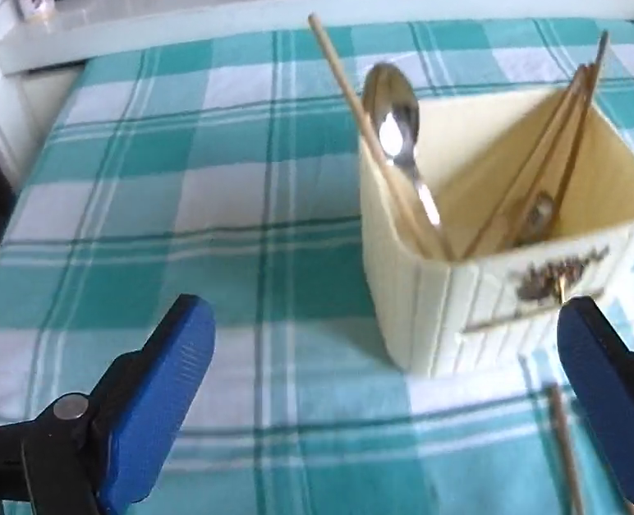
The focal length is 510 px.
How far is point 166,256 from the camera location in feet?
1.335

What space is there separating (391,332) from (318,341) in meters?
0.059

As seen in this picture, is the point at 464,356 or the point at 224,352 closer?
the point at 464,356

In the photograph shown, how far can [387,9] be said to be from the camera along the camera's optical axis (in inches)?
23.16

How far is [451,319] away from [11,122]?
2.312 feet

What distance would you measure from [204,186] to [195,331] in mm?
354

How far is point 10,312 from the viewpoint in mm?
377

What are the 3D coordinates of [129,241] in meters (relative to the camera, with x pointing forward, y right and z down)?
(0.419, -0.162, -0.009)

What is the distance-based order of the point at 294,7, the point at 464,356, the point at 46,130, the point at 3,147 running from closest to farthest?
the point at 464,356, the point at 294,7, the point at 3,147, the point at 46,130

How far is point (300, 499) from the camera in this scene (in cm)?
28.3

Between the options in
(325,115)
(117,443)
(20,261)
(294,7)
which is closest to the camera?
(117,443)

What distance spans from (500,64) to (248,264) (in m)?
0.382

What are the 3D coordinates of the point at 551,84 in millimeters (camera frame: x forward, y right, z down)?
(513, 268, -194)

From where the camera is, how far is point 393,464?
0.291m

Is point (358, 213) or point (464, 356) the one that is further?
point (358, 213)

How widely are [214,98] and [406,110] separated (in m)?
0.317

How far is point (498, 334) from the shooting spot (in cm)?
29.1

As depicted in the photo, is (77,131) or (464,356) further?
(77,131)

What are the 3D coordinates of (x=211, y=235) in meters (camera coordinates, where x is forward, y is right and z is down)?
(0.416, -0.088, -0.017)

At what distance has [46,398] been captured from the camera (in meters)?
0.331

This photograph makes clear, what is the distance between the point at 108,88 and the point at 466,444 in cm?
55.3

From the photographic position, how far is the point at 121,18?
586 millimetres

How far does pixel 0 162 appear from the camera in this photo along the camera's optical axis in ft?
2.205
